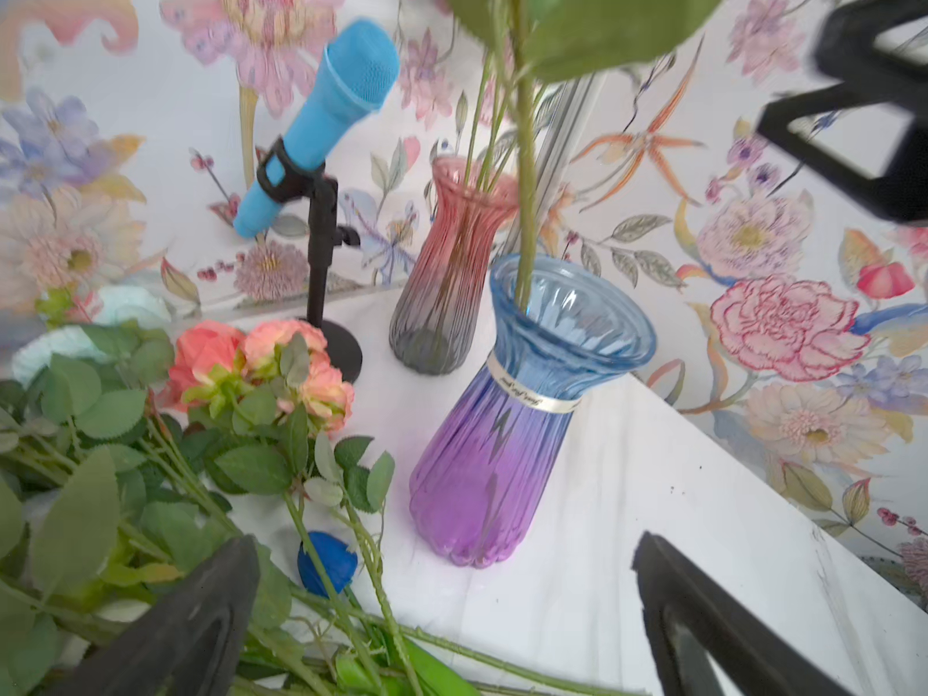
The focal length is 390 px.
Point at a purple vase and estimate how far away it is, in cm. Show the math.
Position in the image: (459, 503)
Edge pixels: (417, 530), (596, 277)
Span in the image = sqrt((596 - 417)^2 + (530 - 277)^2) = 310 px
Actual span: about 22.5 cm
Distance from the camera = focal length * actual span / span in the image = 390 * 22.5 / 310 = 28.3 cm
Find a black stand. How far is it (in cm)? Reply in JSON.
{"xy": [304, 184], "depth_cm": 32.8}
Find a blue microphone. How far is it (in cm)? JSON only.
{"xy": [358, 73], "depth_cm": 25.9}
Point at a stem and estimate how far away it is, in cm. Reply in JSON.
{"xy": [296, 515], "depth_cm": 27.4}
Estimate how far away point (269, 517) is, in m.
0.303
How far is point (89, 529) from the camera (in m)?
0.193
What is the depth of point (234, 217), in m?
0.422
